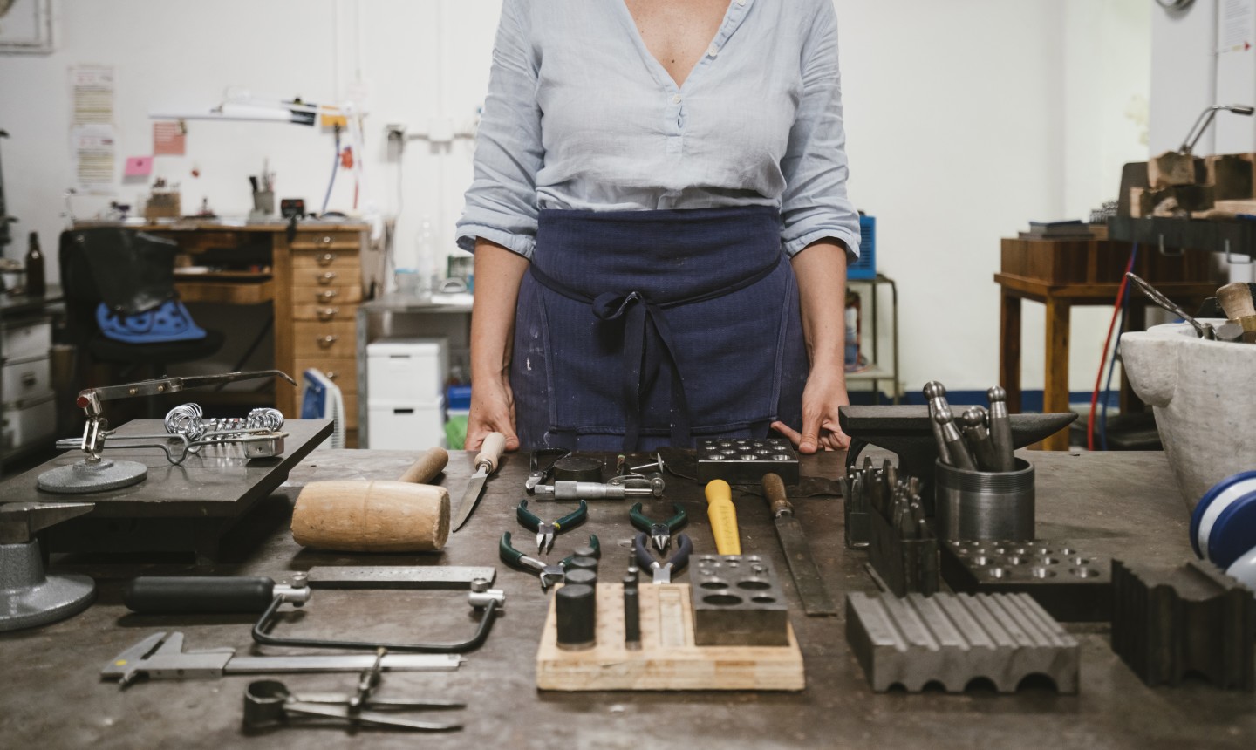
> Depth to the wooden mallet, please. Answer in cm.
120 centimeters
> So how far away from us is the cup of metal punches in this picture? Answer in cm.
118 centimeters
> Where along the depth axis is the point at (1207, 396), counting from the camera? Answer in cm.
120 centimeters
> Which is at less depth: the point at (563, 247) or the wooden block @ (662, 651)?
the wooden block @ (662, 651)
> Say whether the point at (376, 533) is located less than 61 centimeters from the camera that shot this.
no
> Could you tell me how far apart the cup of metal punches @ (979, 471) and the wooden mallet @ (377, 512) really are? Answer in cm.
46 centimeters
